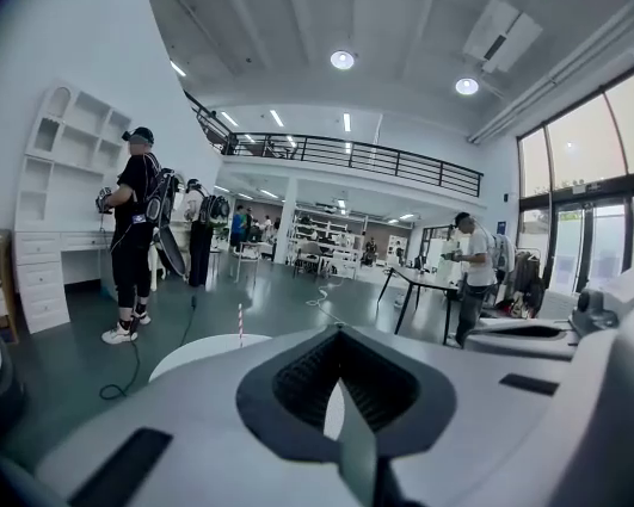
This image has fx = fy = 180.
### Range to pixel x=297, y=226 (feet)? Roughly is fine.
17 ft

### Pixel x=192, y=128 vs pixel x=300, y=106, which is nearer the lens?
Pixel x=192, y=128

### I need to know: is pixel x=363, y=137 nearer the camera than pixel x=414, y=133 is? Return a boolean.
False

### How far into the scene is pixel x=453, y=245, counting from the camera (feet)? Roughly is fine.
15 ft

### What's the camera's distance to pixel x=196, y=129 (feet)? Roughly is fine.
8 ft

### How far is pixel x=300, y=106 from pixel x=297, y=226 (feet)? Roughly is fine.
16 ft

